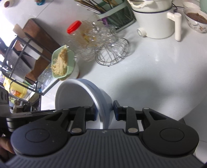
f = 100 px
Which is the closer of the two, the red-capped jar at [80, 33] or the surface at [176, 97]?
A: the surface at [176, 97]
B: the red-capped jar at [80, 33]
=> A: the surface at [176, 97]
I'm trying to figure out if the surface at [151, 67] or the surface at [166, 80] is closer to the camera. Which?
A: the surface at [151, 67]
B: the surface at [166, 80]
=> B: the surface at [166, 80]
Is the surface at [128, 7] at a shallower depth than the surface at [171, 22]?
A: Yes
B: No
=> B: No
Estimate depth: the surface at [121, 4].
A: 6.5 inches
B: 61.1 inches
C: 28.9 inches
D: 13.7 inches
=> D: 13.7 inches
